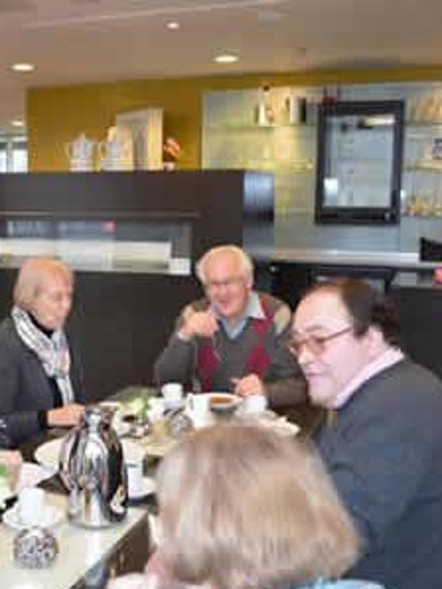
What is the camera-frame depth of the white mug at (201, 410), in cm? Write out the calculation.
Edge pixels: (199, 393), (199, 428)
Actual size across the view ≈ 11.1 cm
Size in pixels = 428 − 393 = 35 px
Focal length ≈ 830 px
Depth = focal length × actual size / size in pixels = 830 × 11.1 / 35 = 263.2 cm
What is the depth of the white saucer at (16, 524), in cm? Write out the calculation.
Edge pixels: (1, 519), (63, 516)
Actual size across the view ≈ 13.7 cm
Size in pixels = √((63 − 1)² + (519 − 516)²) = 62 px
Depth = focal length × actual size / size in pixels = 830 × 13.7 / 62 = 183.4 cm
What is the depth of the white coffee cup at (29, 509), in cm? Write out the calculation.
Edge pixels: (31, 487), (31, 527)
Actual size across the view ≈ 8.8 cm
Size in pixels = 527 − 487 = 40 px
Depth = focal length × actual size / size in pixels = 830 × 8.8 / 40 = 182.6 cm
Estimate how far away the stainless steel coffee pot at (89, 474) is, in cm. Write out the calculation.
Edge pixels: (88, 406), (103, 528)
Actual size across the view ≈ 27.2 cm
Size in pixels = √((103 − 88)² + (528 − 406)²) = 123 px
Depth = focal length × actual size / size in pixels = 830 × 27.2 / 123 = 183.5 cm
